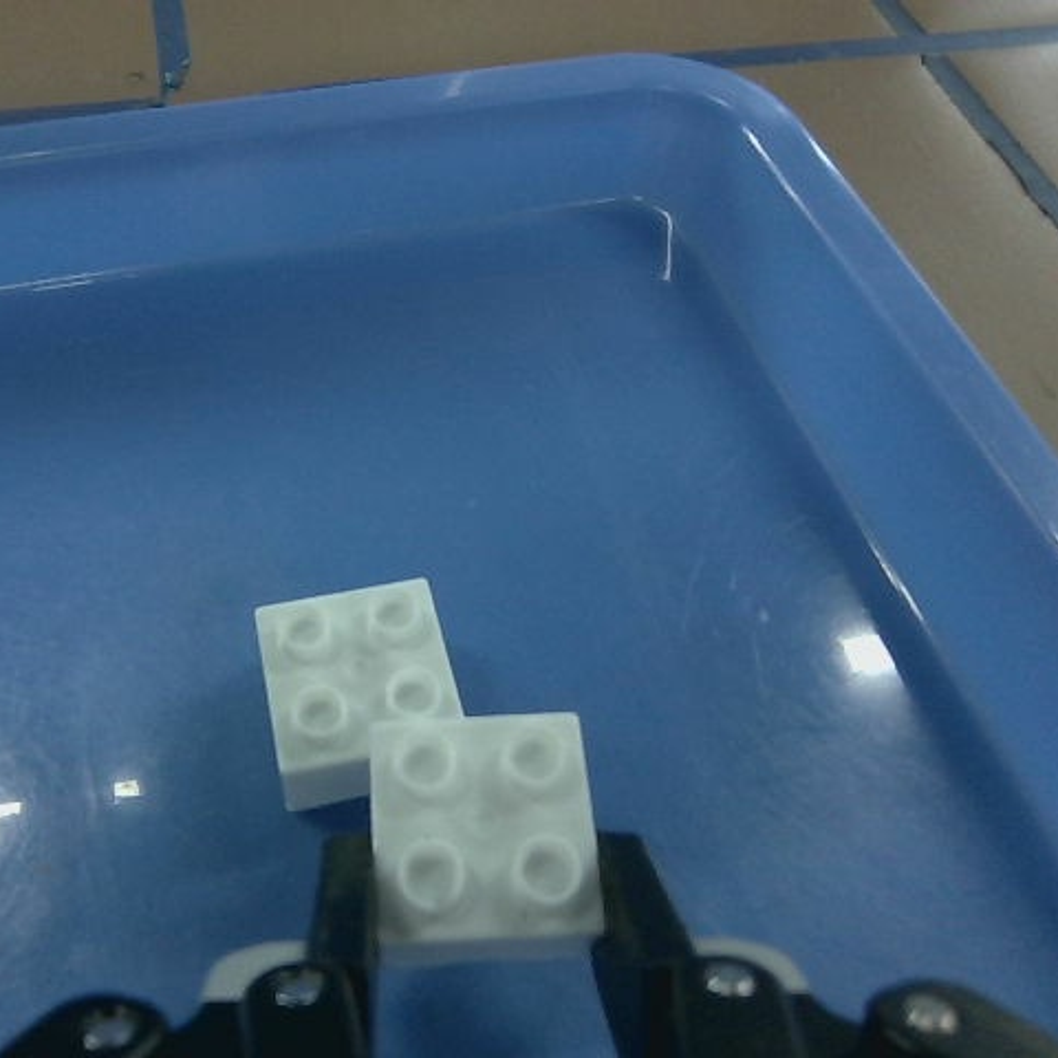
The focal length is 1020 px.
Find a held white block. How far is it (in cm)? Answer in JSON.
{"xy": [490, 832], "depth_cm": 14.1}
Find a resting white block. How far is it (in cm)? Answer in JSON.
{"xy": [353, 686], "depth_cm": 17.2}
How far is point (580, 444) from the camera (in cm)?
22.9
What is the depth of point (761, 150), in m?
0.246
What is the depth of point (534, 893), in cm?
13.5
